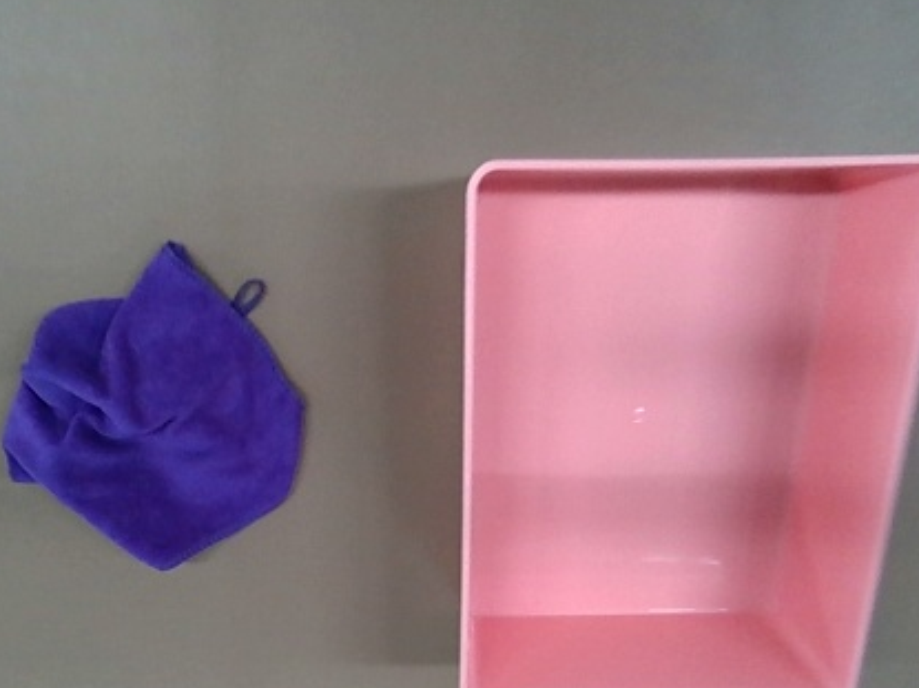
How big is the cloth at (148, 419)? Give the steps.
Real size ≈ 17.5 cm
Edge pixels: (36, 485), (271, 347)
Apparent size = √((271 − 36)² + (485 − 347)²) = 273 px
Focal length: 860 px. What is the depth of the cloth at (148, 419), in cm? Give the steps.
Distance = focal length × real size ÷ apparent size = 860 × 17.5 ÷ 273 = 55.1 cm
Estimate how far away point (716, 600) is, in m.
0.608
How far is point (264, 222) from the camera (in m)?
0.524
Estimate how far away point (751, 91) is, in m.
0.494
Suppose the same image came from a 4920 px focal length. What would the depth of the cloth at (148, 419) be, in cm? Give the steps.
Distance = focal length × real size ÷ apparent size = 4920 × 17.5 ÷ 273 = 315.4 cm
